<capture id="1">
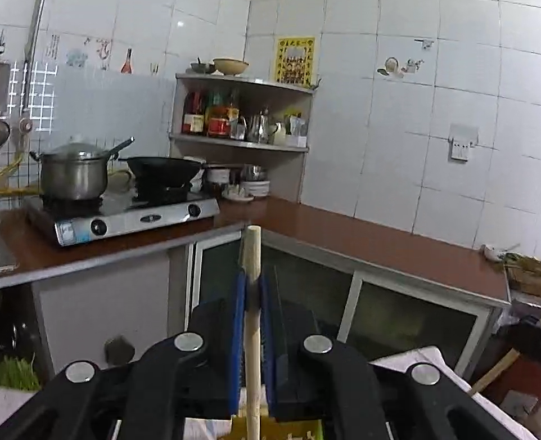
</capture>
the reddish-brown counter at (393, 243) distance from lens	4.7 feet
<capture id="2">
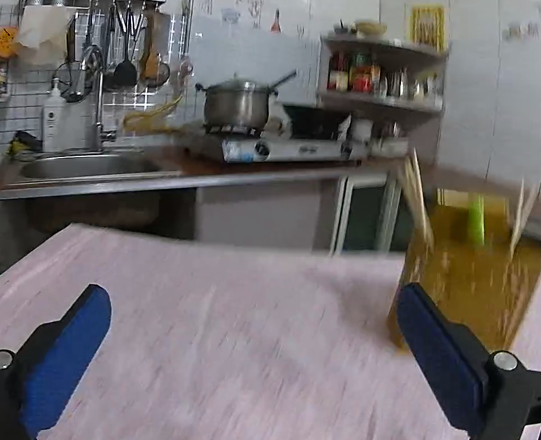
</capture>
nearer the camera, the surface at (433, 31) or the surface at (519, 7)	the surface at (519, 7)
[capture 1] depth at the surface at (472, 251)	4.7 feet
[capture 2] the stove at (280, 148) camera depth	3.9 feet
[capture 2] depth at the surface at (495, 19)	4.4 feet
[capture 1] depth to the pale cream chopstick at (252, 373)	0.4 feet
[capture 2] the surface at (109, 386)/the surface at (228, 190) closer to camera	the surface at (109, 386)
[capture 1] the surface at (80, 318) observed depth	3.1 feet
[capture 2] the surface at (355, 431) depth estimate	0.8 feet
